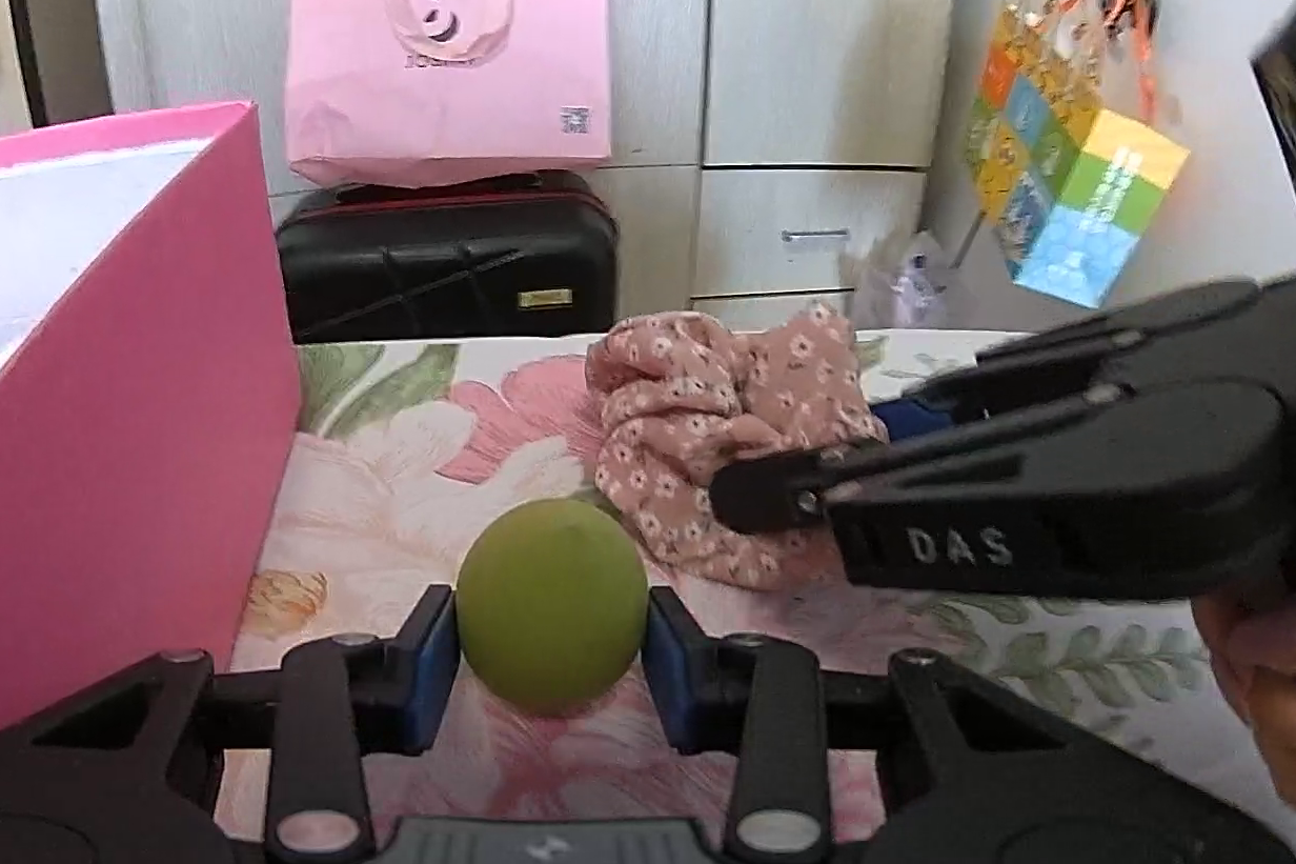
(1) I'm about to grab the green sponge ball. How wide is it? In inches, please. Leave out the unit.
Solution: 1.3
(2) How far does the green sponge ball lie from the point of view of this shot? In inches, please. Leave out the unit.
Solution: 5.2
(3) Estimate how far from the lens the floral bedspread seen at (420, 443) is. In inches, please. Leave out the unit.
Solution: 10.1
